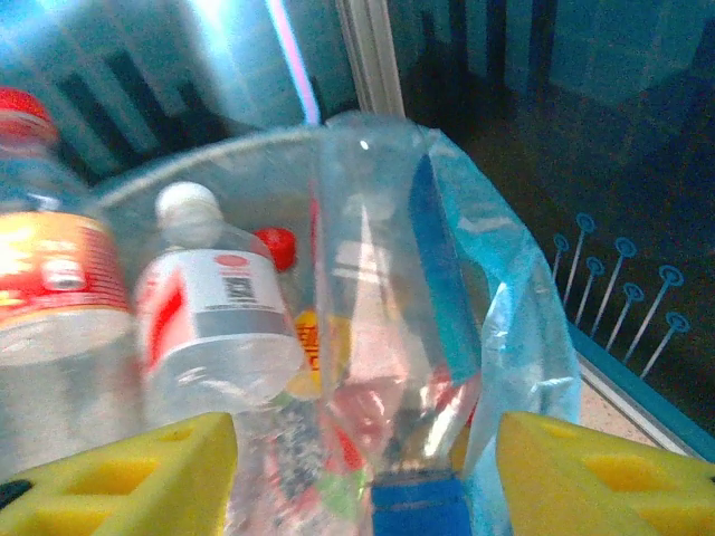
Query: How far away from the viewer does the white cap at (187,202) sit?
A) 75 mm
B) 132 mm
C) 232 mm
D) 42 mm
Result: C
Query: Is the spot at (78,243) less than 100 mm out from the lens?
A) Yes
B) No
Result: B
Query: I'm trying to figure out if the spot at (145,111) or the spot at (399,355) is closer to the camera. Which?
A) the spot at (145,111)
B) the spot at (399,355)
Result: B
Query: The spot at (450,80) — depth?
A) 405 mm
B) 196 mm
C) 95 mm
D) 837 mm
Result: A
Query: What's the camera's distance to the spot at (450,180)?
A) 48 mm
B) 25 mm
C) 93 mm
D) 179 mm
Result: D
